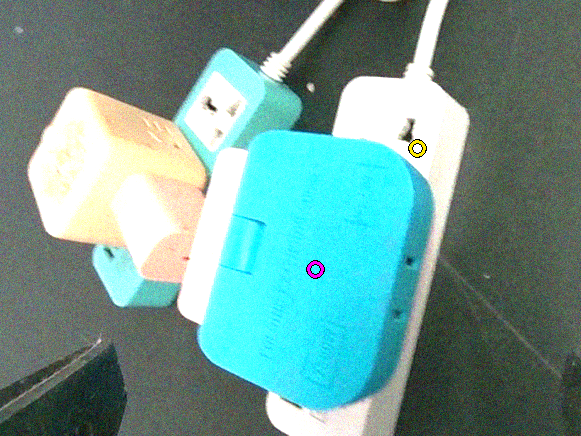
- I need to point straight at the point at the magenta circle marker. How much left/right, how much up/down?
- 0.007 meters to the left and 0.008 meters up.
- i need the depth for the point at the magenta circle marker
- 0.116 meters.
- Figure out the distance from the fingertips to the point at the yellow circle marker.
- 0.115 meters.
